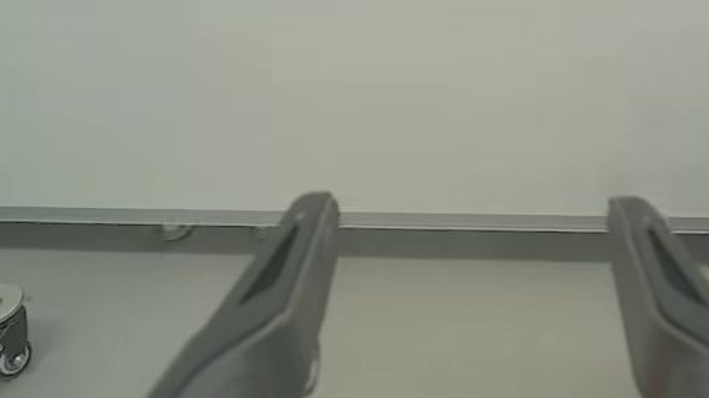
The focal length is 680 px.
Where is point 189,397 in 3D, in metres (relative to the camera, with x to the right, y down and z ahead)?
(-0.017, 0.021, 0.077)

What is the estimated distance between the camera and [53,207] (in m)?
0.724

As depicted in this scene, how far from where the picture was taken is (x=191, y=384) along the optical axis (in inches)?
3.11

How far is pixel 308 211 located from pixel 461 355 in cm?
51.9

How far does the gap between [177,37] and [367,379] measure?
0.326 meters

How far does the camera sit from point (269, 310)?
0.088m

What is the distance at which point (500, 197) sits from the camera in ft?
1.969

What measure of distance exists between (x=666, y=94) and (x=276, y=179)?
1.146 ft

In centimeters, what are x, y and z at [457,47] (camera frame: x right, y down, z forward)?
(8.0, -11.6, 51.4)

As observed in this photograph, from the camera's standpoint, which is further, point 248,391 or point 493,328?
point 493,328

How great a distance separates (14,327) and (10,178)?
0.498 feet

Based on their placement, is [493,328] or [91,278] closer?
[493,328]

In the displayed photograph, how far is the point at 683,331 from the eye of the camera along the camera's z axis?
0.078 m

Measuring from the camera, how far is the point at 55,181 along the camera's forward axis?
696 mm

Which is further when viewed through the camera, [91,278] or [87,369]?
[91,278]

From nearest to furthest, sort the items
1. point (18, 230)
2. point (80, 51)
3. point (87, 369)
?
point (80, 51)
point (87, 369)
point (18, 230)

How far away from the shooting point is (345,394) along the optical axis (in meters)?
0.586

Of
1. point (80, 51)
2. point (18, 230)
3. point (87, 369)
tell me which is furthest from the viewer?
point (18, 230)

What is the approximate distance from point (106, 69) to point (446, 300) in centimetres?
36.4

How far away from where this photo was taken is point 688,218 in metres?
0.575

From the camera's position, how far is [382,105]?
0.563m

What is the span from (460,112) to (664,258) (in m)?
0.470

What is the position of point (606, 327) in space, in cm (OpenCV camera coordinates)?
(22.7, 11.7, 59.3)
